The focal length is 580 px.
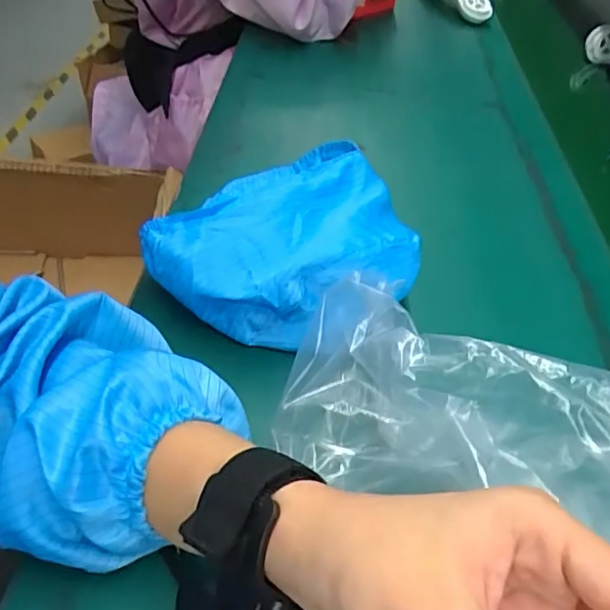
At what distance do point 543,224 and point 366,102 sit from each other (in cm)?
26.2

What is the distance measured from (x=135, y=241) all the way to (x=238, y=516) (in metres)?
0.64

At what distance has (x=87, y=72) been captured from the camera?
1873 millimetres

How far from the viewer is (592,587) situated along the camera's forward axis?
15.8cm

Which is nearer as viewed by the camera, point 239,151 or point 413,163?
point 239,151

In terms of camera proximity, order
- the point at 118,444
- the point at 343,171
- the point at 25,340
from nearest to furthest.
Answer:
the point at 118,444, the point at 25,340, the point at 343,171

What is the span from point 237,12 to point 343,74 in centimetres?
22.7

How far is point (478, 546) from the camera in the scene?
17.0 cm

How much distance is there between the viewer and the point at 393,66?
79.4 centimetres

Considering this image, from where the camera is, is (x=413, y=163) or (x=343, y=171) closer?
(x=343, y=171)

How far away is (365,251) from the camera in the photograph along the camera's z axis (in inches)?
14.78

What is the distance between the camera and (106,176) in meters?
0.75

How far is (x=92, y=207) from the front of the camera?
770 millimetres

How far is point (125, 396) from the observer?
24.9cm

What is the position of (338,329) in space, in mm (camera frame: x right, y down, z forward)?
(20, 15, 347)

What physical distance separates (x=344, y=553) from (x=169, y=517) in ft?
0.31

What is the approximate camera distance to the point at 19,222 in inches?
30.42

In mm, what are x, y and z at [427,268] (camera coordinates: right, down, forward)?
(152, -45, 724)

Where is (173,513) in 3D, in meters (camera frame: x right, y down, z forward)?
(-0.055, 0.087, 0.240)

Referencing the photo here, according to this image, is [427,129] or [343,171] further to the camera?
[427,129]

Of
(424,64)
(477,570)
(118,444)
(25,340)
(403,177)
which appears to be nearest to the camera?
(477,570)

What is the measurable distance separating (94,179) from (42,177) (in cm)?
6.8
